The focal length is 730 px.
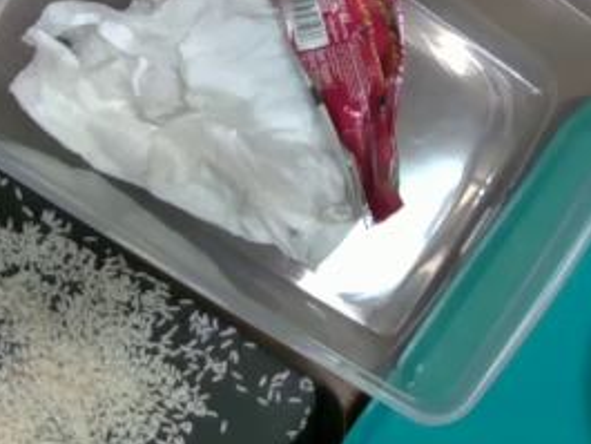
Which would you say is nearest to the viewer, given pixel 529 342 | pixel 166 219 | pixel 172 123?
pixel 172 123

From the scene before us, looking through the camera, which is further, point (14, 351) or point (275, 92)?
point (14, 351)

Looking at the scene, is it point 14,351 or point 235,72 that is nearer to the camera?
point 235,72

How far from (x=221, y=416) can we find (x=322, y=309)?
0.078m

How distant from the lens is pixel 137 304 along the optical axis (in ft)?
1.245

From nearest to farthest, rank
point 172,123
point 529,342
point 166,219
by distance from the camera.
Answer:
point 172,123, point 166,219, point 529,342

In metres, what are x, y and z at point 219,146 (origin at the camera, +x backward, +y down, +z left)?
(-0.343, -0.036, 0.036)

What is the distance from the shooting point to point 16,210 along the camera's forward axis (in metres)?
0.372

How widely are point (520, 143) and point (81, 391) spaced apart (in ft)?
0.874

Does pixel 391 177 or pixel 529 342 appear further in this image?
pixel 529 342

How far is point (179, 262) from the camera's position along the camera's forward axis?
11.93 inches

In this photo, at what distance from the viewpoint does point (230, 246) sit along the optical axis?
37.8 cm

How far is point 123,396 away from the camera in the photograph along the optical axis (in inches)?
15.02

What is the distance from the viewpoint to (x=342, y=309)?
15.30 inches

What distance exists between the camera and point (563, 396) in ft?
1.312

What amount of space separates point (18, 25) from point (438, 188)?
0.761ft

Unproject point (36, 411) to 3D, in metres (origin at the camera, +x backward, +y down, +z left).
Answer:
(-0.378, 0.098, 0.134)

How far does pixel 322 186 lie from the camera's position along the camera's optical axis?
0.351 metres

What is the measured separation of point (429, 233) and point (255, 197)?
101 mm

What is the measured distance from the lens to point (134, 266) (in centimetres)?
37.8

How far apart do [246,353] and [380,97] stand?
0.150 m

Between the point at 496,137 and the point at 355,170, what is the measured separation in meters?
0.088

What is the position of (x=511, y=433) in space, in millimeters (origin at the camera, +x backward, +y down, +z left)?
(-399, 117, -120)
